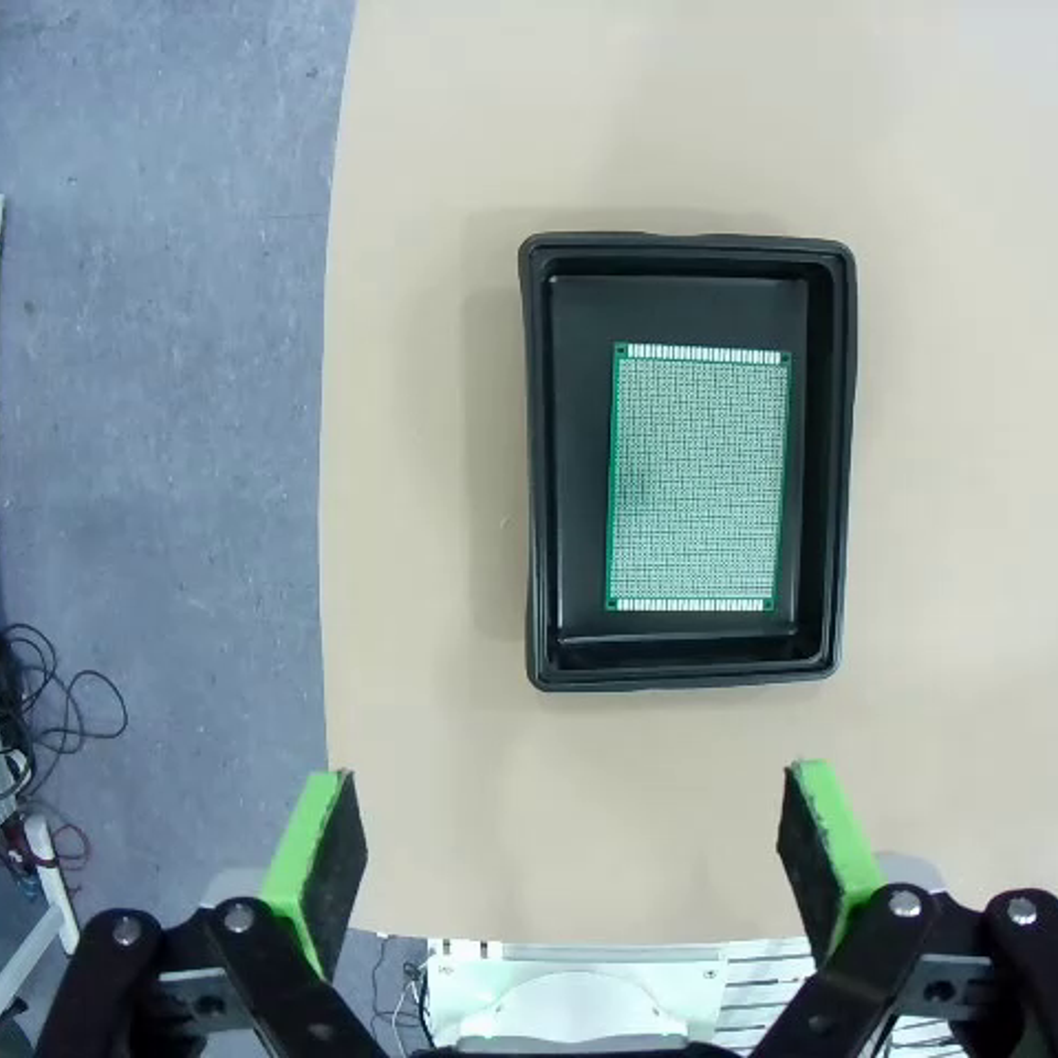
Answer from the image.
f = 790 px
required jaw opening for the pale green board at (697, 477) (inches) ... 3.2
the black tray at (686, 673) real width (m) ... 0.133
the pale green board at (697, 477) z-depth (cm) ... 34.9
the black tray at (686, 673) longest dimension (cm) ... 18.9
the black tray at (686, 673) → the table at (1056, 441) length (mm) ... 227
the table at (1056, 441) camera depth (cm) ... 35.2
